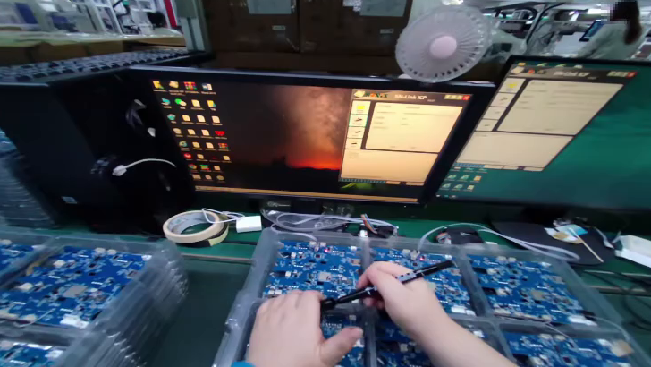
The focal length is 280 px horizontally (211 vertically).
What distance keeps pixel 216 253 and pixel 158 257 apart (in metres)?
0.142

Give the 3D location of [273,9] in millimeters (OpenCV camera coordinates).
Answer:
(-123, -536, 649)

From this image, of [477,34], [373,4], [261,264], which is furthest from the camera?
[373,4]

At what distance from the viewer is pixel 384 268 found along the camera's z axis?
304 mm

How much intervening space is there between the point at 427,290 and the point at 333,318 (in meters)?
0.142

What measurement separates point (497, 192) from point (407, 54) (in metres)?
0.376

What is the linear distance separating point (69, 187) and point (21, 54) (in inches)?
25.33

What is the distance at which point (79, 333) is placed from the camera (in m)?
0.264

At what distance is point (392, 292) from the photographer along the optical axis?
269 millimetres

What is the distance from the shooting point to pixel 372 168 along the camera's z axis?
0.472 m

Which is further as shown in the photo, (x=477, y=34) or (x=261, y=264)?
(x=261, y=264)

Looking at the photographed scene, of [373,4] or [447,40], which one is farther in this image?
[373,4]

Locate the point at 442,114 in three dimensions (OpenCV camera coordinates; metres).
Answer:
(0.157, -0.123, 0.385)

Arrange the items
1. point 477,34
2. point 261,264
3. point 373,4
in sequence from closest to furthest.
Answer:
point 477,34 < point 261,264 < point 373,4

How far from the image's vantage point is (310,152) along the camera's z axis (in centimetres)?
44.7

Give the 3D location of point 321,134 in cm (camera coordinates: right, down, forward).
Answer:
(-0.6, -9.6, 41.8)

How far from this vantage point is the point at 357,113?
38.9 centimetres

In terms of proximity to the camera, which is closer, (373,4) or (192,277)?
(192,277)

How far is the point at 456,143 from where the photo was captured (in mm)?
424

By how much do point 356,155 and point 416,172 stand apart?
111 mm

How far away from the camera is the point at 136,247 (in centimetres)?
38.0

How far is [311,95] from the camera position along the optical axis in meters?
0.367

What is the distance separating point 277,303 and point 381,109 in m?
0.338
